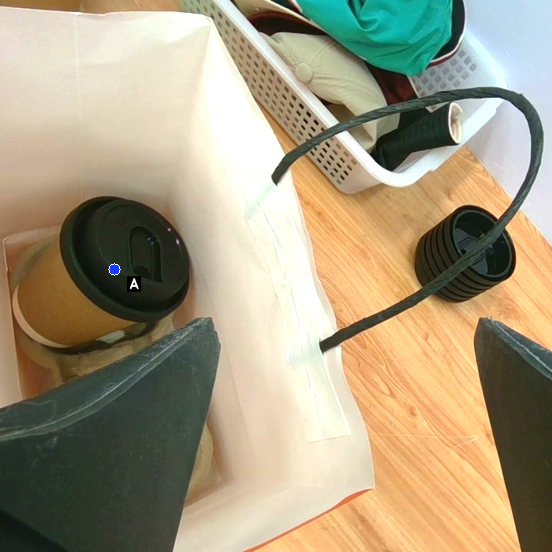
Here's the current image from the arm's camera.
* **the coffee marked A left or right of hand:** left
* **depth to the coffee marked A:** 296 mm
